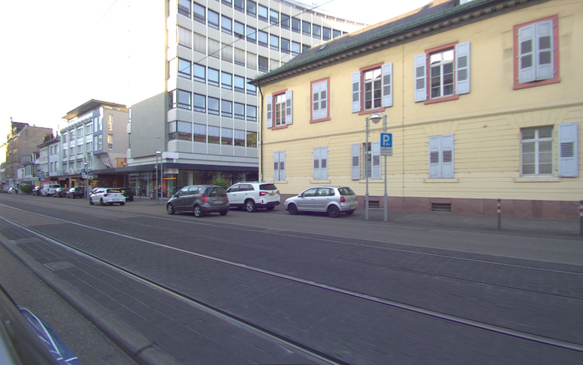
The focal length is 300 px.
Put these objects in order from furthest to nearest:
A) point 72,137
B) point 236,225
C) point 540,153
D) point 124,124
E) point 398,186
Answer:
point 72,137 → point 124,124 → point 398,186 → point 540,153 → point 236,225

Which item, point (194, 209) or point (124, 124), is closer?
point (194, 209)

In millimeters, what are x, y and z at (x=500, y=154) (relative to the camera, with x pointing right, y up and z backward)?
(9140, 1133, -12983)

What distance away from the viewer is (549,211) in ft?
39.1

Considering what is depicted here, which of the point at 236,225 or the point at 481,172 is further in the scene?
the point at 481,172

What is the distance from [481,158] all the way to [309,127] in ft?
32.1

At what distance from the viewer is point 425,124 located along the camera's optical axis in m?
14.9

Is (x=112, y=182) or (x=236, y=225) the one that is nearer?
(x=236, y=225)

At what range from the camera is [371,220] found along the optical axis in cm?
1286

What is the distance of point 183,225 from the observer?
35.1 ft

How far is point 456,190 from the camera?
14080mm

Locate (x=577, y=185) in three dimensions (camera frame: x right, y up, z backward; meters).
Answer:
(10.96, -0.13, -11.41)

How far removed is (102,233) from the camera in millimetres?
9209

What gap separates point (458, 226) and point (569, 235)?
2.89 meters

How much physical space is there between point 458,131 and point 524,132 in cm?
249

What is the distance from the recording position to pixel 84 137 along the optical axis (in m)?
50.2

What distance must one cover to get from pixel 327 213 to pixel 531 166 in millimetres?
8776

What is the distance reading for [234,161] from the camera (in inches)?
1425

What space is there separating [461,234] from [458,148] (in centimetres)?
620

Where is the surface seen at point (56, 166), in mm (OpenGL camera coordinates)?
(-47094, 2890, -61781)

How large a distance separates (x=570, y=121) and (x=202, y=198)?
1543cm

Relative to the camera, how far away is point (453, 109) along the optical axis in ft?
46.5

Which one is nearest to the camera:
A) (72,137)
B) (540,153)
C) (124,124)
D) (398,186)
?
(540,153)
